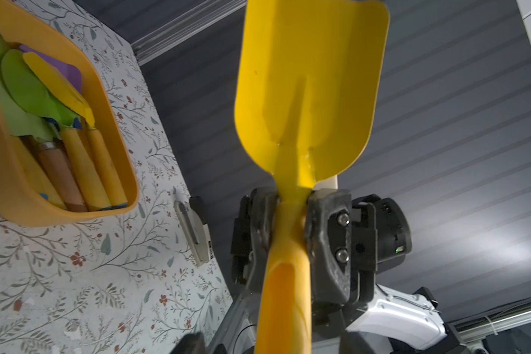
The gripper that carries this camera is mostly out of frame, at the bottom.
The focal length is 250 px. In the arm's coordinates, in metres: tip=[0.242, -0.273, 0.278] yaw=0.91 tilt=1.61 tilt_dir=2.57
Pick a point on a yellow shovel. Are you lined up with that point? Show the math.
Yellow shovel: pixel (315, 37)
Where the gripper would land if it went straight down: (268, 345)
Offset right in the picture ~ -0.088 m (measured parallel to the ground, though from here the point appears right of the landing spot)
Offset up in the picture ~ 0.096 m
Picture right, in the arm's axes = (cos(yaw), sin(yaw)) = (cos(0.91), sin(0.91)) = (0.614, 0.790)
Picture up, in the arm's axes = (-sin(yaw), cos(yaw)) = (-0.790, 0.614)
Move = offset right * picture right + offset up * picture up = -0.088 * (0.614, 0.790) + 0.096 * (-0.790, 0.614) = (-0.130, -0.011) m
New position = tip + move = (0.242, -0.273) + (-0.130, -0.011) = (0.112, -0.284) m
Length of the move = sqrt((-0.130)**2 + (-0.011)**2) = 0.130 m
Lined up (within 0.02 m)? 0.130 >= 0.02, so no
